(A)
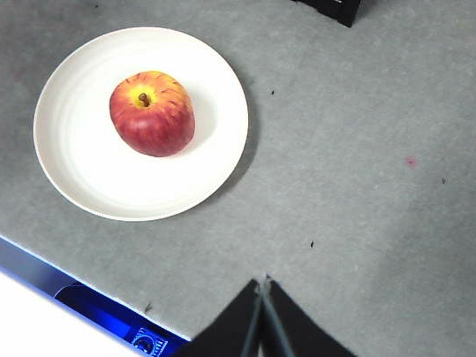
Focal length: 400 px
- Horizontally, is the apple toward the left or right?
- left
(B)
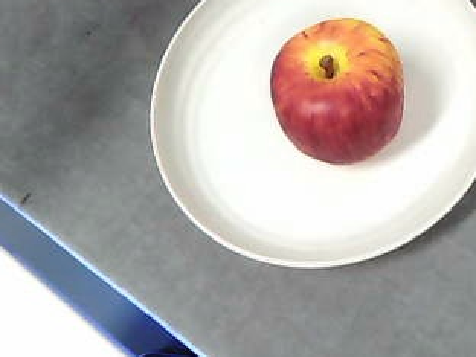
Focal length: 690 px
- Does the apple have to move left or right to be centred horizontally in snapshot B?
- left
